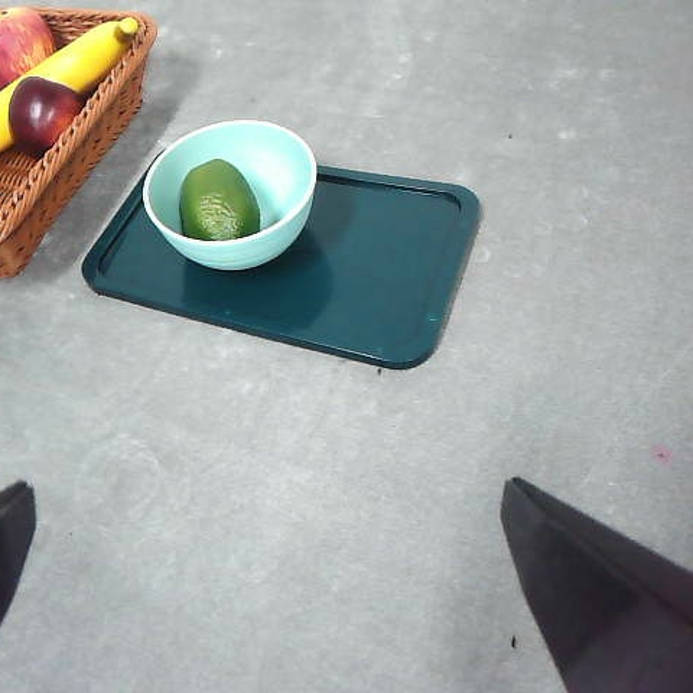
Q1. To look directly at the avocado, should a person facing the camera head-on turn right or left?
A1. Right.

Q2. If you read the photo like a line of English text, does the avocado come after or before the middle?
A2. Before.

